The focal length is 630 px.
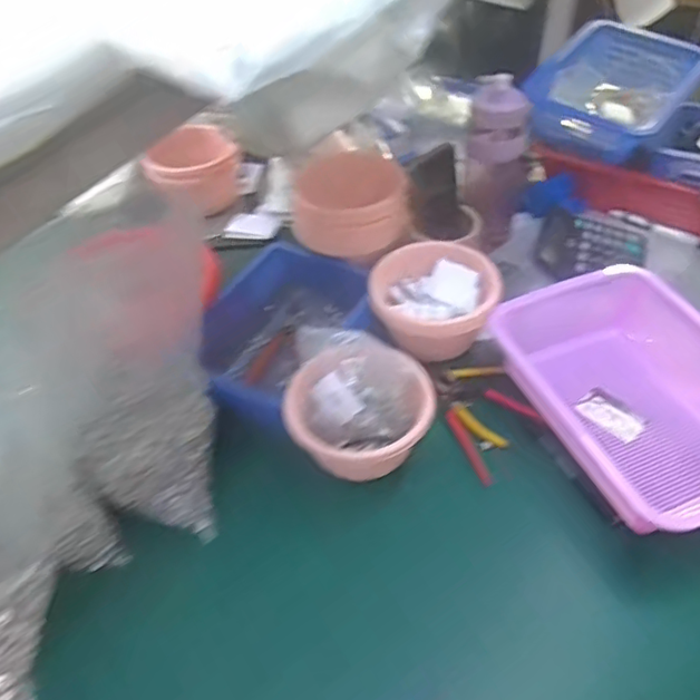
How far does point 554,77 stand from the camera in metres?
1.00

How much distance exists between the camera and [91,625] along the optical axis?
0.60 metres

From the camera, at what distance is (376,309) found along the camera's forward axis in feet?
2.52

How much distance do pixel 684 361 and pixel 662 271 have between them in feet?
0.76

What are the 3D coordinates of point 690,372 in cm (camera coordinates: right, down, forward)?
(39.5, 2.7, 73.2)

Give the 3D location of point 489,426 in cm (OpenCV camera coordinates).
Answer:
(16.1, 8.8, 72.5)

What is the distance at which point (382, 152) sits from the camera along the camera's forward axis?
100.3cm

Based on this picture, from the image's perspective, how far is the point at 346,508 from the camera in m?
0.65

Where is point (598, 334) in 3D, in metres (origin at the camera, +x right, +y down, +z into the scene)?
(0.322, -0.020, 0.818)

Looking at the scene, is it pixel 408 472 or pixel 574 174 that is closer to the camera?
pixel 408 472

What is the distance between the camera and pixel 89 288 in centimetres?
64.3

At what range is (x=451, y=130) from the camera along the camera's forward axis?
1104 mm

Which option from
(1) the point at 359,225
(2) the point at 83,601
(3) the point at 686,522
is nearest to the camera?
(3) the point at 686,522

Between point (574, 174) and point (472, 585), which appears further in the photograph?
point (574, 174)

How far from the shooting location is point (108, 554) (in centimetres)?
64.1

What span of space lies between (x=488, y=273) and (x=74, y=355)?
0.49m

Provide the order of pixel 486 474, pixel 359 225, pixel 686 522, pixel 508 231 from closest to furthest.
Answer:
pixel 686 522
pixel 486 474
pixel 359 225
pixel 508 231

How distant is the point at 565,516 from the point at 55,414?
0.54 meters

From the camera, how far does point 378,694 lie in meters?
0.60

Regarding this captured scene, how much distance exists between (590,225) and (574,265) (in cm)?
8.4

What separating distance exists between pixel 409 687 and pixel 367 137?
0.82 m

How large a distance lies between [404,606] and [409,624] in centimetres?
1.7

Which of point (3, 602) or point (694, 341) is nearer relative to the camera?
point (3, 602)
